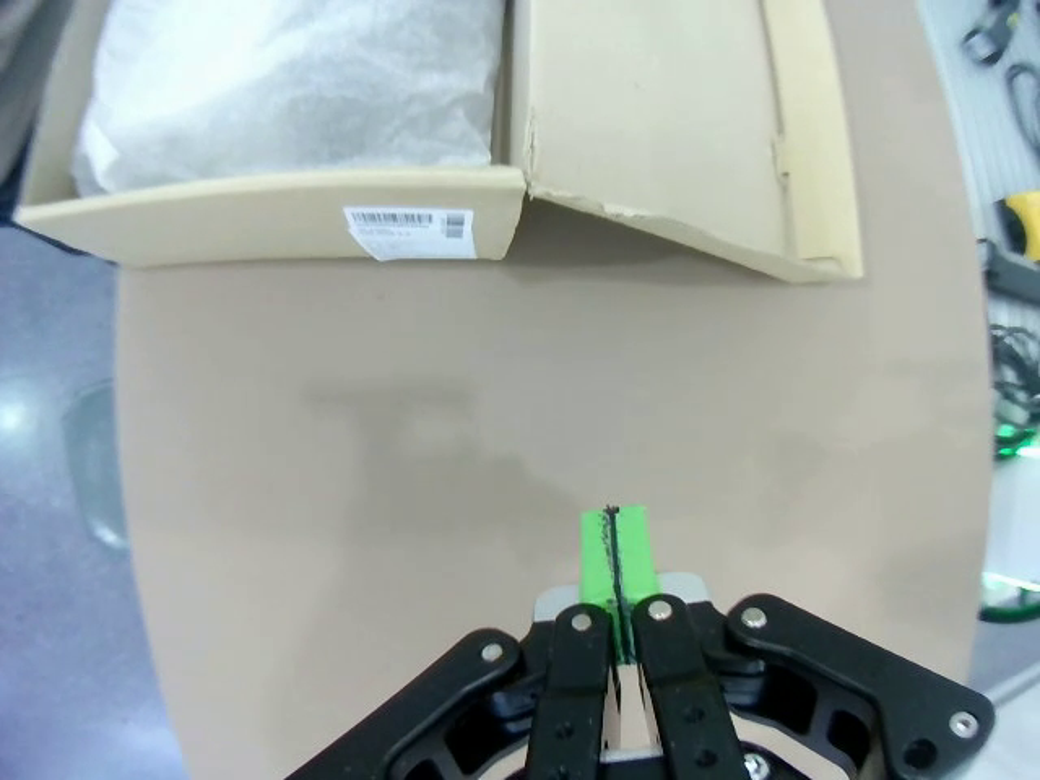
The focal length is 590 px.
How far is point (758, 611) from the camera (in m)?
0.102
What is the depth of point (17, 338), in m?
1.074
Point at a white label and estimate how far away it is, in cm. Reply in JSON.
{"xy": [387, 231], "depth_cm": 23.0}
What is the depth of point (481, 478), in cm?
31.2
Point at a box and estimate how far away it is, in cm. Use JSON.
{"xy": [684, 121], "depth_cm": 24.8}
